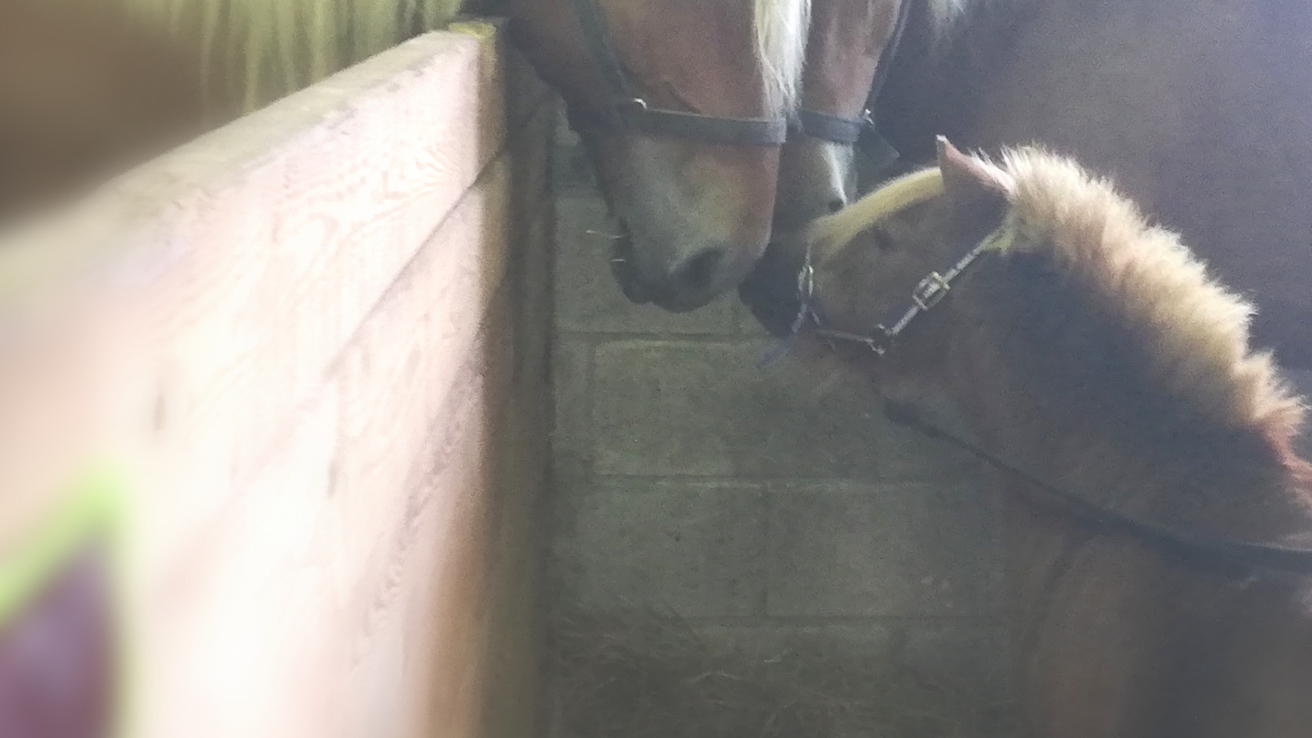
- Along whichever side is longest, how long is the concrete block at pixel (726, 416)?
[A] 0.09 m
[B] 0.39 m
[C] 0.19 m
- B
